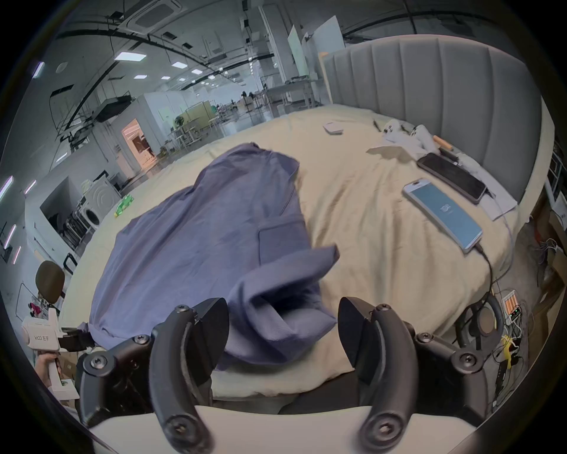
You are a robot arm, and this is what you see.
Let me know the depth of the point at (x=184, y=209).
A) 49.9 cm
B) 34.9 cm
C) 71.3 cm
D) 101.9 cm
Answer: B
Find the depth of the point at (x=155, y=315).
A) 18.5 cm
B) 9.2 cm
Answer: A
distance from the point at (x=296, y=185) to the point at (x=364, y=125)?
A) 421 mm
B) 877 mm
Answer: A
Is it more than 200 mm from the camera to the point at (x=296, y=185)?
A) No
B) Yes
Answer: B
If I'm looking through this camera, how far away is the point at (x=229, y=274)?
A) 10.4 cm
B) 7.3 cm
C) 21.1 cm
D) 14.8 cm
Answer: C
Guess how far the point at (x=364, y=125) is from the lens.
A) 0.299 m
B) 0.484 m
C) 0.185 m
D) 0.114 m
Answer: B
